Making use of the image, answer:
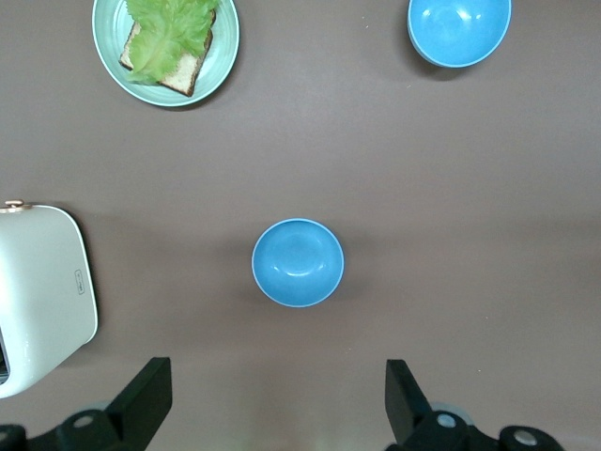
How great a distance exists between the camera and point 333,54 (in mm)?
523

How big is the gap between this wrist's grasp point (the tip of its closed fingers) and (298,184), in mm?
417

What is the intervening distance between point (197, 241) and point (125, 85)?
248mm

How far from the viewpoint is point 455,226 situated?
1.889ft

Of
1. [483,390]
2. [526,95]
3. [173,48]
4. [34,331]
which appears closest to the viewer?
[34,331]

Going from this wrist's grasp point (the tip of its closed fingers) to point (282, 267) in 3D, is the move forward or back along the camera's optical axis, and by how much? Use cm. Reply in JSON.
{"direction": "forward", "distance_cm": 41.6}

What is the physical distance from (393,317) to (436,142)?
0.947ft

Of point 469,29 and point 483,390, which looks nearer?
point 469,29

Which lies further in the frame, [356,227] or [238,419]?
[238,419]

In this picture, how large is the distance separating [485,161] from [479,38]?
0.569 feet

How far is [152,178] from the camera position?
1.824 feet

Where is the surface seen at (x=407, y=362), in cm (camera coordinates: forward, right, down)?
(62.3, 17.8, 22.8)

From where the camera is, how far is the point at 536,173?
559mm

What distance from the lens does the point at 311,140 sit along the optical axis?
54.7cm

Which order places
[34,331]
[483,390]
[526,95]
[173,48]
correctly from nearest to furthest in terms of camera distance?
[34,331], [173,48], [526,95], [483,390]

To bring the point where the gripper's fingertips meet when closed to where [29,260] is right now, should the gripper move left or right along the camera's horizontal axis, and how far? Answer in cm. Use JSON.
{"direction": "left", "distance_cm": 32.9}

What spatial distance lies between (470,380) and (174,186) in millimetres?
597

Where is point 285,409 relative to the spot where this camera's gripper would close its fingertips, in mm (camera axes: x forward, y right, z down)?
(479, -21, 257)

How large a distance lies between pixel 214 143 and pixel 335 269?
0.264 meters

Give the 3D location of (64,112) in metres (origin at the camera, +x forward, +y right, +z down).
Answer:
(0.534, -0.354, -0.174)

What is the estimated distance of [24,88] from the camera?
527 mm

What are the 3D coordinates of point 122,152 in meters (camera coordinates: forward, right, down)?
(0.548, -0.274, -0.116)

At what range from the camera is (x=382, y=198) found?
56.6 cm

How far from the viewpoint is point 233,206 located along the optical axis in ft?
1.858

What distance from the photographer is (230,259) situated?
0.584 m

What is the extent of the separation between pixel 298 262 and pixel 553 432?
56.5 centimetres

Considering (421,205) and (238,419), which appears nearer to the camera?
(421,205)
